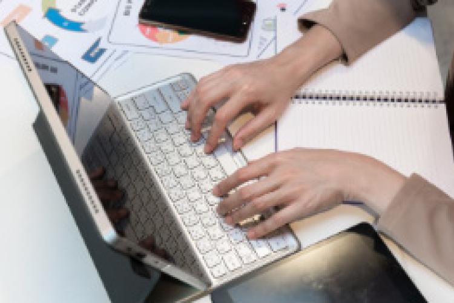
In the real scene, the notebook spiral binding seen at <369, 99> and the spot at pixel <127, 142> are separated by 26 cm, point to point.
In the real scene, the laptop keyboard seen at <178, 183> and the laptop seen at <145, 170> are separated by 4 cm, point to point.
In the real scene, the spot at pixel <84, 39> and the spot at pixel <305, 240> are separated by 35 cm, point to point.
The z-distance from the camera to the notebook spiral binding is 80 cm.
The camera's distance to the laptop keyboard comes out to 75 cm.
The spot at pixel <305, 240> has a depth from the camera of 73 cm.
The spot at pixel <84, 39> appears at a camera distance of 87 cm.
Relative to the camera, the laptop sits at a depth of 76 cm.
